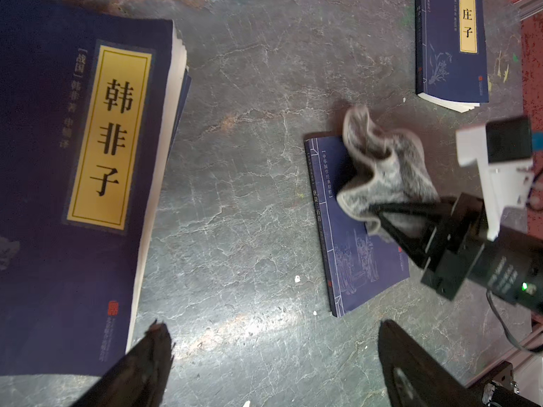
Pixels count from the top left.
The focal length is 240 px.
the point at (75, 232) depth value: 0.134 m
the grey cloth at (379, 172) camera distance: 0.244 m
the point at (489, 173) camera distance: 0.196 m
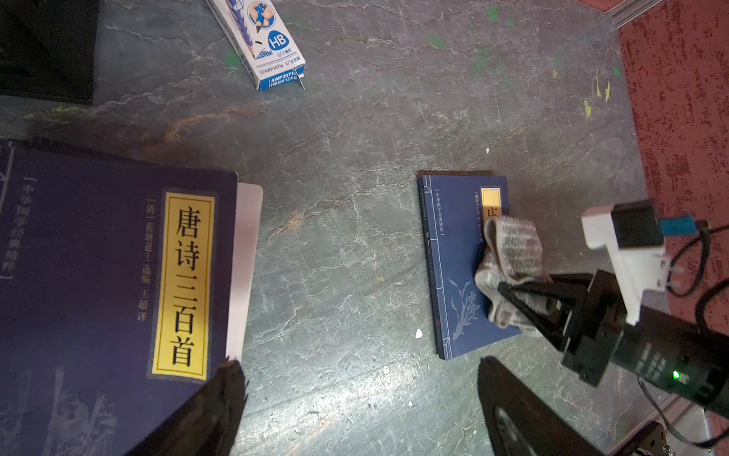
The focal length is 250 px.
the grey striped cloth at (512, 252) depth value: 0.288 m
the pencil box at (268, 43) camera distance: 0.226 m
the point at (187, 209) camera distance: 0.134 m
